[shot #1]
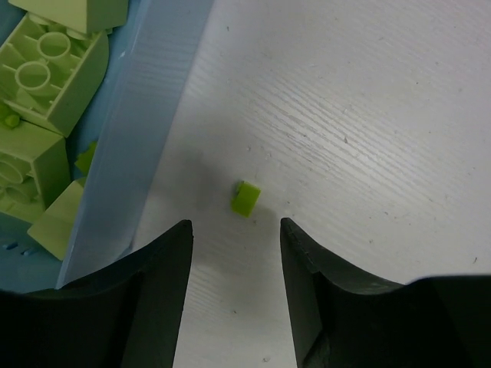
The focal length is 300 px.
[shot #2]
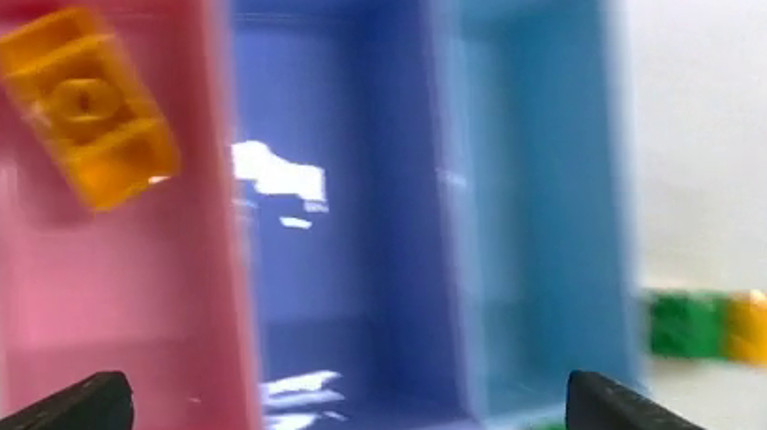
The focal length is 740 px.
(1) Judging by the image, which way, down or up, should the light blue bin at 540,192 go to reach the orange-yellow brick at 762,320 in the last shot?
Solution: Down
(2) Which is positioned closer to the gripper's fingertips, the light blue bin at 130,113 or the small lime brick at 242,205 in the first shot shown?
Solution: The small lime brick
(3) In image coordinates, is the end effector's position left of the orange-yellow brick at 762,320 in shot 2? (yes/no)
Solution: Yes
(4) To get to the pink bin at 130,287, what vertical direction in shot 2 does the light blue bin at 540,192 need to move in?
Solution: Down
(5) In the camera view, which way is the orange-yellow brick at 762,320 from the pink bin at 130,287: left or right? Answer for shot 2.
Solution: Right
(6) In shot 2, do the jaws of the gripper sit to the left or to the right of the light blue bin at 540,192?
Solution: Left
